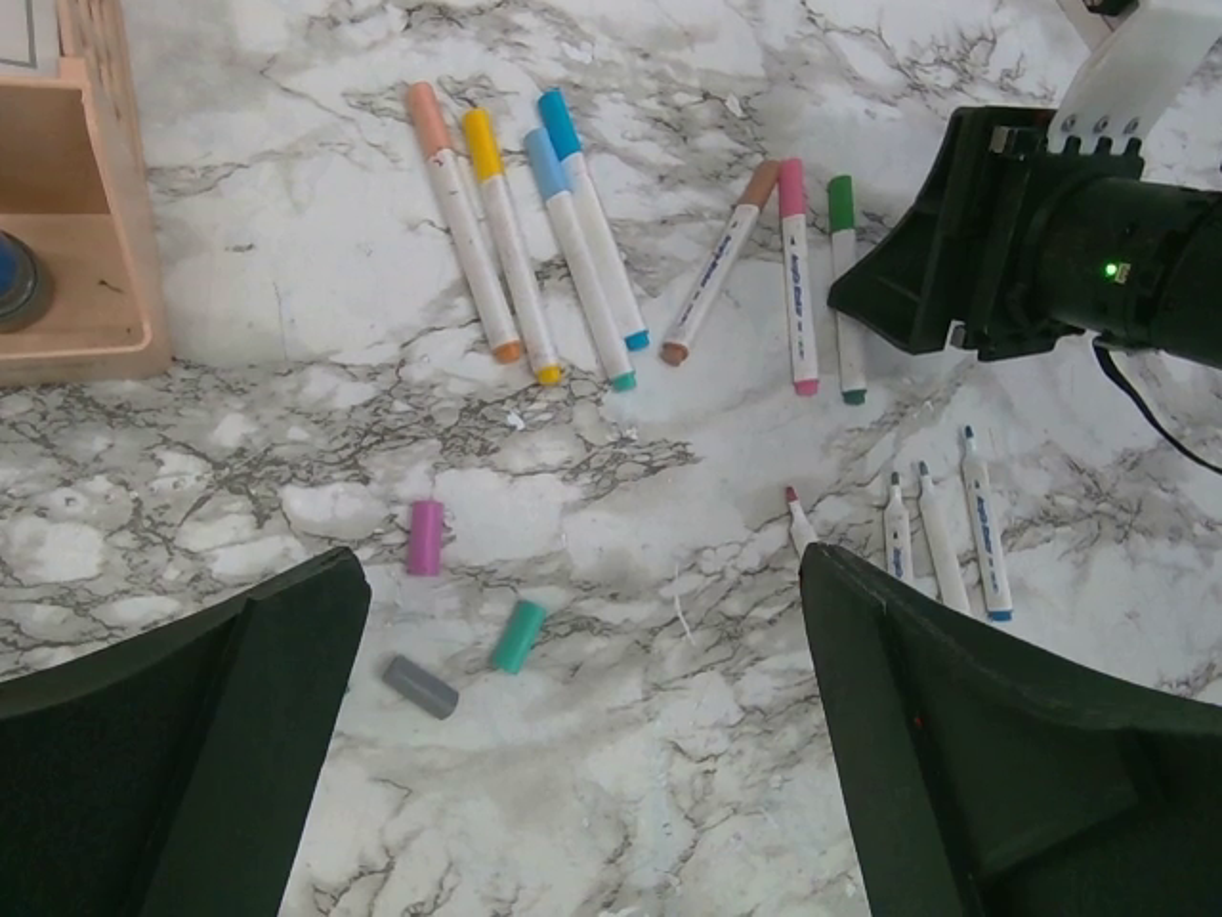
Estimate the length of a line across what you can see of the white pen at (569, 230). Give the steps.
Real size ~ 12.4 cm
Endpoints: (533, 130), (627, 390)
Size in pixels = sqrt((627 - 533)**2 + (390 - 130)**2) = 276 px
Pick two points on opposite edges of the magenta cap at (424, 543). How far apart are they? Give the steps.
Real size ~ 3.0 cm
Endpoints: (423, 576), (427, 501)
Size in pixels = sqrt((427 - 423)**2 + (576 - 501)**2) = 75 px
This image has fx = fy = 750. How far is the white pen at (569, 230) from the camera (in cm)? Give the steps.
Depth = focal length * real size / size in pixels = 750 * 12.4 / 276 = 33.7 cm
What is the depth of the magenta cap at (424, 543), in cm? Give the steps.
Depth = focal length * real size / size in pixels = 750 * 3.0 / 75 = 30.0 cm
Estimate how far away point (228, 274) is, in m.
0.289
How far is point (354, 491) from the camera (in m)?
0.301
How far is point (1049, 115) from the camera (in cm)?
28.4
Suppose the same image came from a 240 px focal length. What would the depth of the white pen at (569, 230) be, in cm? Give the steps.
Depth = focal length * real size / size in pixels = 240 * 12.4 / 276 = 10.8 cm
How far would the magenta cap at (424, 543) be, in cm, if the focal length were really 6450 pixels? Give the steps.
Depth = focal length * real size / size in pixels = 6450 * 3.0 / 75 = 258.0 cm
